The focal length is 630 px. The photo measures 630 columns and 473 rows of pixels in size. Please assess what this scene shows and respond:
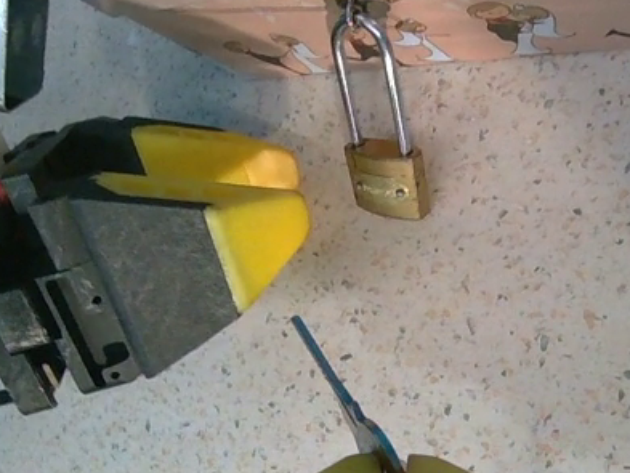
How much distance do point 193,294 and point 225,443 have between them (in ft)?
0.39

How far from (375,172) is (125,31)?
239 millimetres

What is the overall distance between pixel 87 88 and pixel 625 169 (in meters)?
0.33

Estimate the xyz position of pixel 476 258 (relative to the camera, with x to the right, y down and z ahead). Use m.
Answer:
(0.057, 0.008, 0.215)

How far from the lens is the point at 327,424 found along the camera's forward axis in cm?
24.2

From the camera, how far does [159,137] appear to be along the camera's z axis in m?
0.24

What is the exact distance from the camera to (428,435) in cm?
21.4

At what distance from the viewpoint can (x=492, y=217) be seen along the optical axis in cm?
21.4

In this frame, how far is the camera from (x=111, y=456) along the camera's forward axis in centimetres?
32.6

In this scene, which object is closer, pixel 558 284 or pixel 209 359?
pixel 558 284

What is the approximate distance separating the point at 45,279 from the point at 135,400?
0.500ft

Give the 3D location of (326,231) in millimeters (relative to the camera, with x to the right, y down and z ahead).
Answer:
(5, -2, 262)

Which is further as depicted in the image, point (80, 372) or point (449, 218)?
point (449, 218)

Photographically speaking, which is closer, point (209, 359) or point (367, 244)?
point (367, 244)

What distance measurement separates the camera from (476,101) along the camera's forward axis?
0.744 feet

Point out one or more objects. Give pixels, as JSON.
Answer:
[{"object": "key", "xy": [334, 372]}]

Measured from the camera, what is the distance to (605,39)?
0.620 ft

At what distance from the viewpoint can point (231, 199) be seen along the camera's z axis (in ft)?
0.62
